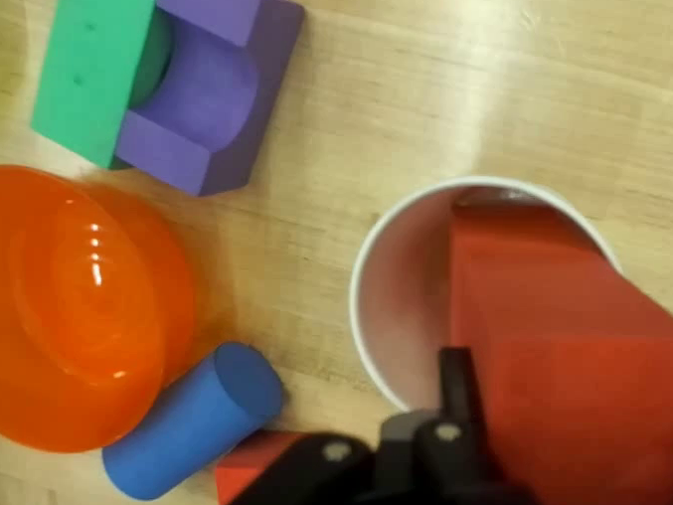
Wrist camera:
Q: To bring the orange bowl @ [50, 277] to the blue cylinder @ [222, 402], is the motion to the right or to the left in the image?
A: right
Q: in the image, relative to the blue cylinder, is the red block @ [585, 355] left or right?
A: right
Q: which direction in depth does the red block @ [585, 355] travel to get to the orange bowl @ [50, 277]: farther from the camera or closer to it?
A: farther
